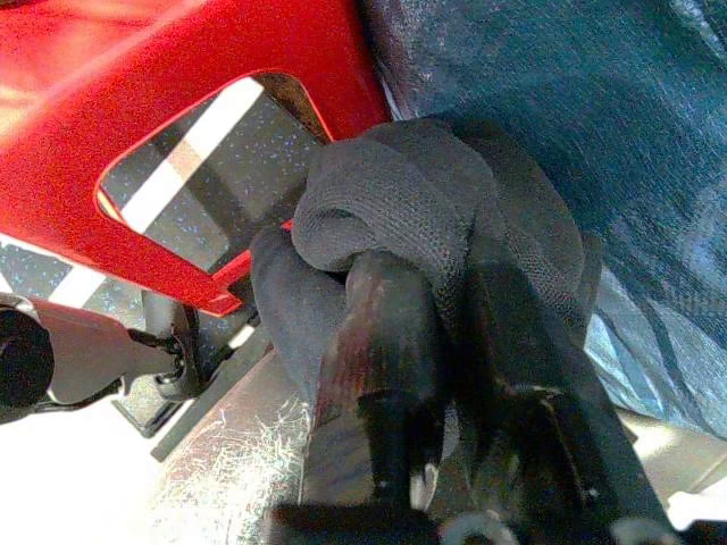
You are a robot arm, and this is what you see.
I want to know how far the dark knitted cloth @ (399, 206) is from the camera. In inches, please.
approx. 3.1 in

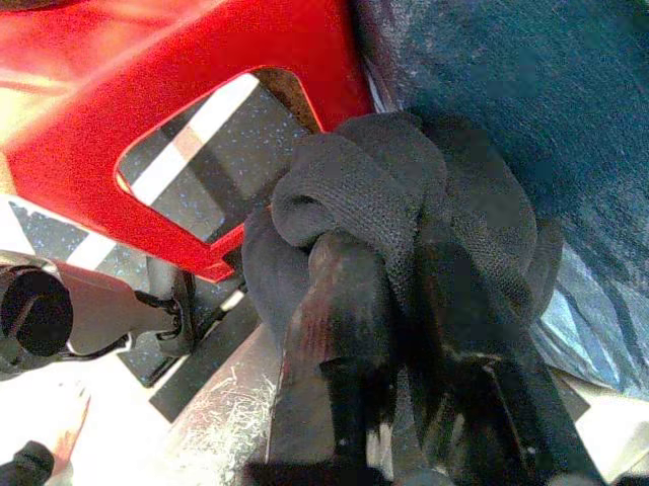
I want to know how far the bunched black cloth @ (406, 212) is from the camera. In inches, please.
approx. 3.1 in

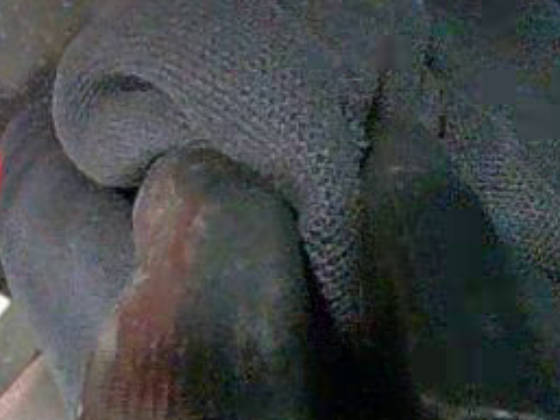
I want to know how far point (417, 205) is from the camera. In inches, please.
approx. 2.8 in

